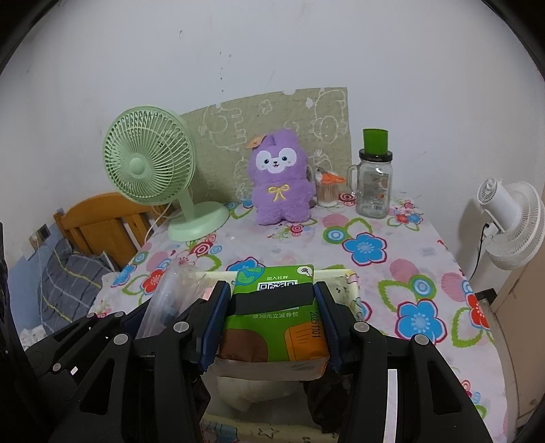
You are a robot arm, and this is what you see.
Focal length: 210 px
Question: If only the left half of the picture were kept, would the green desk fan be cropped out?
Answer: No.

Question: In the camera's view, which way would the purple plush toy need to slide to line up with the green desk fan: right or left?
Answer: Left.

